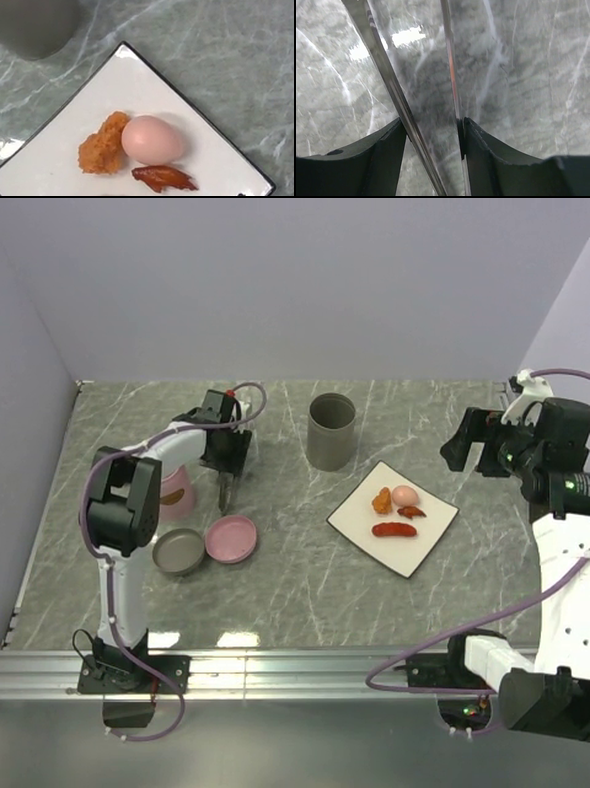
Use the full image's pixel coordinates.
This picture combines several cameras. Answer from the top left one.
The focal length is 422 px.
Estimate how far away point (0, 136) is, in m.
0.49
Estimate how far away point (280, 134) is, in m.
0.41
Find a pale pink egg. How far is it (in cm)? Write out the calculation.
Pixel: (152, 139)
Edges: (146, 165), (163, 120)
Apparent span = sqrt((163 - 146)^2 + (165 - 120)^2) = 48 px
Actual span: about 4.6 cm
Depth = focal length * actual span / apparent span = 422 * 4.6 / 48 = 40.4 cm
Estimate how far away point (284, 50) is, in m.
0.42
